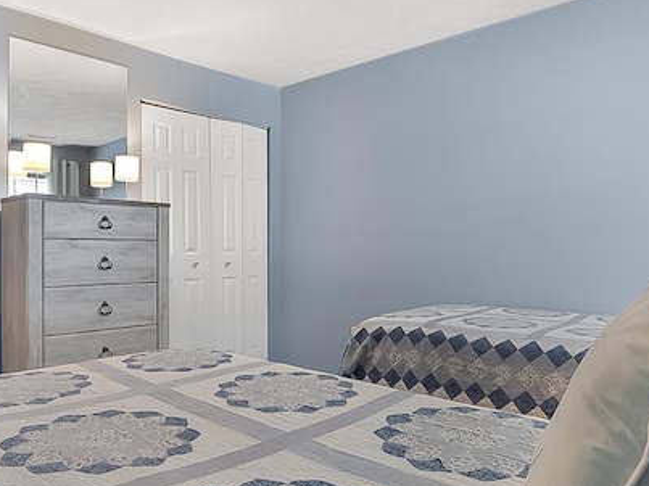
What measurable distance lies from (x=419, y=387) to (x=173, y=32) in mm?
2647

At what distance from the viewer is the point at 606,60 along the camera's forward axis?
3.23 metres

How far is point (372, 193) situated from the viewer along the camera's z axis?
415 centimetres

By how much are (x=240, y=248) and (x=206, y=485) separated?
3584 millimetres

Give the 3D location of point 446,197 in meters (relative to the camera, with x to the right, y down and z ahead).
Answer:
(0.83, -0.31, 3.79)

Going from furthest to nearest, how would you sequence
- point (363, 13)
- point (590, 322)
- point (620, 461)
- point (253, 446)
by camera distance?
point (363, 13)
point (590, 322)
point (253, 446)
point (620, 461)

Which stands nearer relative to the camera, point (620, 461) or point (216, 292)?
point (620, 461)

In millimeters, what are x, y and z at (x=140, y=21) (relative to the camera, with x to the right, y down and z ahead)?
(-1143, -1373, 3201)

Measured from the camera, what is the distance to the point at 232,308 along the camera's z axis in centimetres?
429

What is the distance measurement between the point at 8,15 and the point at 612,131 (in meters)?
3.52

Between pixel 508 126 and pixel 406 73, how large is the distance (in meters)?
0.87

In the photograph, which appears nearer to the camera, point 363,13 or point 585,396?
point 585,396

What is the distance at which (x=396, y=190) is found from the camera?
4029 mm

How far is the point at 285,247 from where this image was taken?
15.4 feet

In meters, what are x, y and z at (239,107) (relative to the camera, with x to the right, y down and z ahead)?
(-0.72, -1.13, 4.38)

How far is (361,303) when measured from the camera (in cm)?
420

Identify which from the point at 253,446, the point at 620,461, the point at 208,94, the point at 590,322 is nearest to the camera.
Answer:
the point at 620,461

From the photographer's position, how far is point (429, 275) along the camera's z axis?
12.6ft

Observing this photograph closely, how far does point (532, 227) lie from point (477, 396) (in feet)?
4.71

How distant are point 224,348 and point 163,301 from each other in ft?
3.95

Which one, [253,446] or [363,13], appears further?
[363,13]

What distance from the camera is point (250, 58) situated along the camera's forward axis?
3.97 metres

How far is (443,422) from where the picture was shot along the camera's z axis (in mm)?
1205
